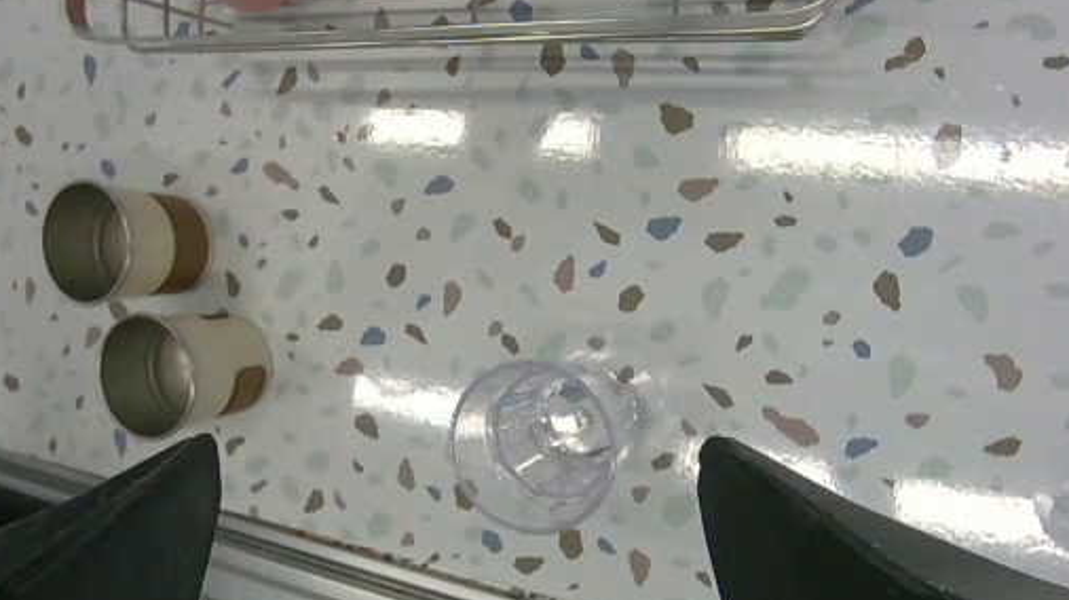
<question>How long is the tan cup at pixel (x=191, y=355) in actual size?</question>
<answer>102 mm</answer>
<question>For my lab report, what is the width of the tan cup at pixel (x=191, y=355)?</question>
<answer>65 mm</answer>
